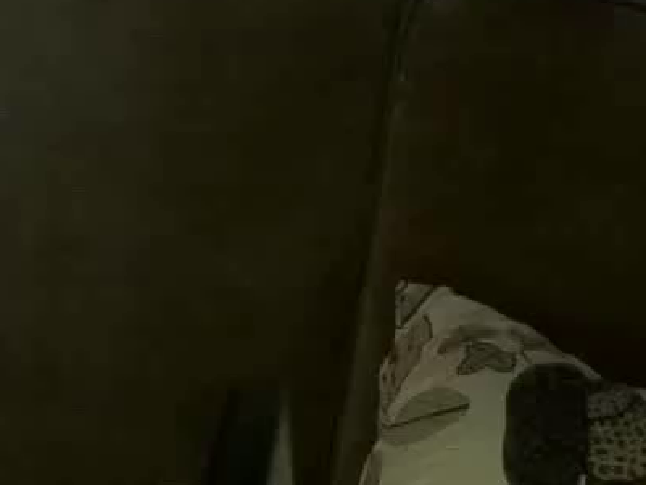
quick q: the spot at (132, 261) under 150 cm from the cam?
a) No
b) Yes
b)
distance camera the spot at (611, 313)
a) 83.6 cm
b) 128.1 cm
a)
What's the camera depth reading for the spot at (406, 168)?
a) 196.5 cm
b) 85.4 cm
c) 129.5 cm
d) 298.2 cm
b)
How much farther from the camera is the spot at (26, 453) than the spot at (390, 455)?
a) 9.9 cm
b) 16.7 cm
b)
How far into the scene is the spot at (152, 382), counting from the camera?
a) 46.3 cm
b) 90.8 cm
b)
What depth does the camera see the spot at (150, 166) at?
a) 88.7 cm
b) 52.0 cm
a)
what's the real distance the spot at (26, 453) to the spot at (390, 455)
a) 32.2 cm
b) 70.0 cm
a)
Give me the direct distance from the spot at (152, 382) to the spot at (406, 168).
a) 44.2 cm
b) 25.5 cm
b)
